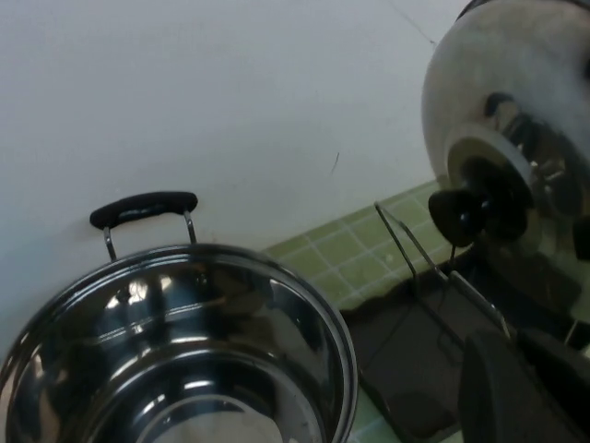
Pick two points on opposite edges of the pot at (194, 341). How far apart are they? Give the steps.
True span ≈ 22.2 cm
Edges: (33, 317), (341, 317)
Span in pixels = 341 − 33 = 308 px
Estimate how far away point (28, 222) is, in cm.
45.0
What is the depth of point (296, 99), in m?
0.486
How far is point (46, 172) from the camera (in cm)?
42.7
